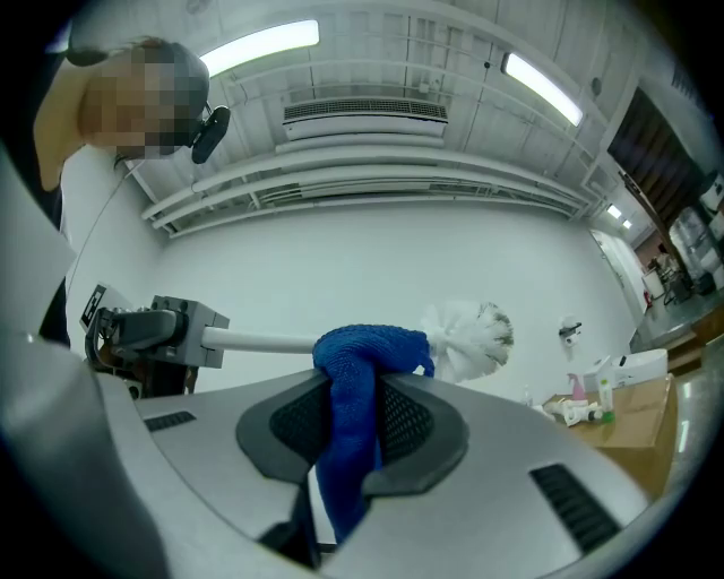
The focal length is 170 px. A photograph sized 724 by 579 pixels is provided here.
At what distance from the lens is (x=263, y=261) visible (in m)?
1.263

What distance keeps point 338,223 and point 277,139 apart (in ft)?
3.255

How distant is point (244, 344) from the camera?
13.0 centimetres

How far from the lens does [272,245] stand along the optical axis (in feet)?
4.397

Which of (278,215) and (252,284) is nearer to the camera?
(252,284)

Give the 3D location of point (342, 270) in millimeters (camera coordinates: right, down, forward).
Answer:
(-117, -106, 1190)

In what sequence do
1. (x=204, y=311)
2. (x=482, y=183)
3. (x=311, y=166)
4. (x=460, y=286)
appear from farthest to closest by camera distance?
(x=482, y=183)
(x=311, y=166)
(x=460, y=286)
(x=204, y=311)

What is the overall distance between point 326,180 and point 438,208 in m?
1.114

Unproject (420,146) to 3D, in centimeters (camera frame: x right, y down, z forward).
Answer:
(50.7, -115.2, 113.2)

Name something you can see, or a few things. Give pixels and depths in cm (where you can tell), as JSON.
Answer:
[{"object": "bristles", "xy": [476, 338]}, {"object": "cloth", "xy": [363, 372]}, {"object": "white shaft", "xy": [261, 338], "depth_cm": 13.3}]

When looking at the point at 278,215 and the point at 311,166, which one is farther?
the point at 278,215

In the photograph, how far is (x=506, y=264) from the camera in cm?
119.1

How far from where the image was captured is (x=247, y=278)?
3.894 feet

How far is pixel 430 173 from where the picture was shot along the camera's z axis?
4.126ft

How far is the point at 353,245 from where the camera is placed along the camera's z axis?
1.305m

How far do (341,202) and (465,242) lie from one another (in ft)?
3.766

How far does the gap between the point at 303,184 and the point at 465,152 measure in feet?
5.530

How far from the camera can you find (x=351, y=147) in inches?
42.74
